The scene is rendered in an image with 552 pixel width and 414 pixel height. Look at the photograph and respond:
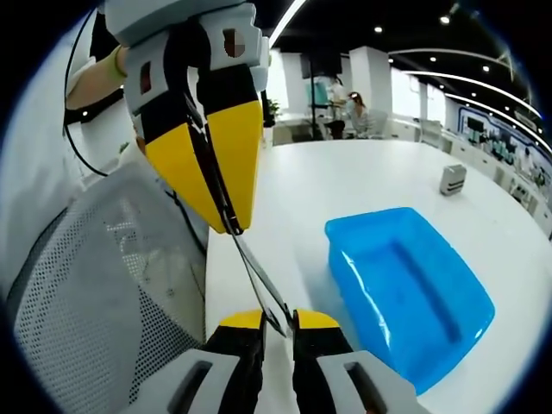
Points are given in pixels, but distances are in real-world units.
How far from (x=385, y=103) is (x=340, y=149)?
395.1 centimetres

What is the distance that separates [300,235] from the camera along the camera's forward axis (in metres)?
0.240

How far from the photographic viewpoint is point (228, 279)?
19.2 cm

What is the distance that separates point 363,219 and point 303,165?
0.324m

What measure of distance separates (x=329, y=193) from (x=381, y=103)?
4213mm

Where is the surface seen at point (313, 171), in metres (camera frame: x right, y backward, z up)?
(0.085, -0.422, 0.121)

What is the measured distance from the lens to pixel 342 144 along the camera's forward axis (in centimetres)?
64.9

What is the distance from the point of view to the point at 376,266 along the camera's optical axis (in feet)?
0.586

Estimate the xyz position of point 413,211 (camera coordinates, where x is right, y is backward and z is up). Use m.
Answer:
(0.159, -0.171, 0.011)

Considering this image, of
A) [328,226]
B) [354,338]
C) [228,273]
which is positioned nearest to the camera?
[354,338]

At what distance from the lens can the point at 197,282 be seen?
19.9 centimetres

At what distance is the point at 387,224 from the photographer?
0.182m

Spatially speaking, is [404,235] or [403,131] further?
[403,131]

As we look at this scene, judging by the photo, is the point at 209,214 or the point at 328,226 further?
the point at 328,226

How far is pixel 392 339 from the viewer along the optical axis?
11.0 centimetres

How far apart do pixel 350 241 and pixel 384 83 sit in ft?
14.699

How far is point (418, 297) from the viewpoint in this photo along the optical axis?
13.4 cm

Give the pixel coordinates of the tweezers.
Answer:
(256, 276)
